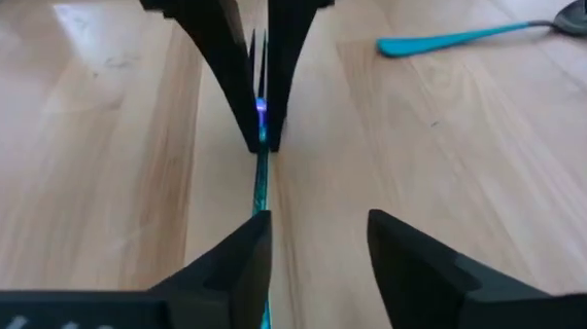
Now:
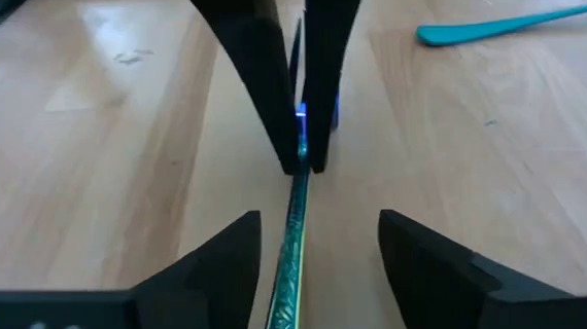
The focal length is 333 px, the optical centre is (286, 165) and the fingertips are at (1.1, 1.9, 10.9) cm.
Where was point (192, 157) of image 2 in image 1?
[189, 156]
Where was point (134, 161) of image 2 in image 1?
[138, 161]
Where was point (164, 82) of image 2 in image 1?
[156, 87]
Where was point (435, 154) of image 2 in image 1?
[391, 151]
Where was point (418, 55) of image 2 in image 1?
[378, 64]
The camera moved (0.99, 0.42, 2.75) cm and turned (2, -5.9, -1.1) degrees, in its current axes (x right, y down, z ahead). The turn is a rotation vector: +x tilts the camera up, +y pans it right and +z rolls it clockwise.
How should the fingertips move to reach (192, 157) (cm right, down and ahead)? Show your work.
Same point in image 1: (189, 156)
Lens distortion: small
With the camera's turn undone = (189, 156) rotated by (-2, 5.9, 1.1) degrees = (225, 166)
Shift in x = 225 - 192 = 33 px
Pixels from centre = 225 - 286 = -61 px
Depth = (focal length * move right - pixels from centre * move ahead) / shift = (333 * 0.99 - (-61) * 2.75) / 33 = (329.67 - (-167.75)) / 33 = 497.42 / 33 = 15.1 cm
Right of the camera = (x - centre x) * depth / focal length = (192 - 286) * 15.1 / 333 = -4.3 cm
Down from the camera = (y - centre y) * depth / focal length = (157 - 165) * 15.1 / 333 = -0.4 cm
From the fingertips = (right, down, depth) - fingertips = (-4.3, -0.4, 15.1) - (1.1, 1.9, 10.9) = (-5.4, -2.3, 4.2) cm
If I closed now, would that point be between the fingertips? no
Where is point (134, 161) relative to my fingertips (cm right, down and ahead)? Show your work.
Same point in image 1: (138, 161)
Lens distortion: small
With the camera's turn undone = (138, 161) rotated by (-2, 5.9, 1.1) degrees = (177, 170)
Shift in x = 177 - 134 = 43 px
Pixels from centre = 177 - 286 = -109 px
Depth = (focal length * move right - pixels from centre * move ahead) / shift = (333 * 0.99 - (-109) * 2.75) / 43 = (329.67 - (-299.75)) / 43 = 629.42 / 43 = 14.6 cm
Right of the camera = (x - centre x) * depth / focal length = (134 - 286) * 14.6 / 333 = -6.7 cm
Down from the camera = (y - centre y) * depth / focal length = (161 - 165) * 14.6 / 333 = -0.2 cm
From the fingertips = (right, down, depth) - fingertips = (-6.7, -0.2, 14.6) - (1.1, 1.9, 10.9) = (-7.8, -2.1, 3.7) cm
If I closed now, would that point be between the fingertips? no
